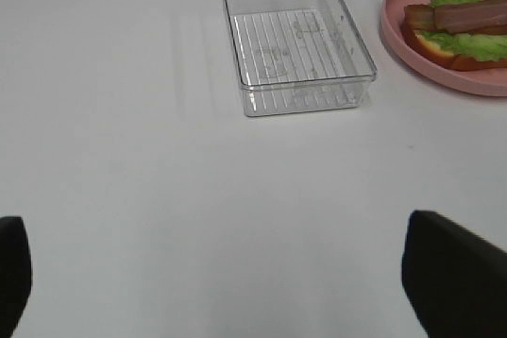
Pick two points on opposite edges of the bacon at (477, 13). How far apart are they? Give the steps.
True size ≈ 3.0 cm
Edge pixels: (476, 2), (479, 28)
Size in pixels = sqrt((479 - 476)^2 + (28 - 2)^2) = 26 px
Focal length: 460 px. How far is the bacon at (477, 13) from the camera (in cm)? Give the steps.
Depth = focal length * true size / size in pixels = 460 * 3.0 / 26 = 53.1 cm
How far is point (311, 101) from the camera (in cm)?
47.4
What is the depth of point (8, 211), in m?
0.409
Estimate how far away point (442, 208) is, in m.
0.407
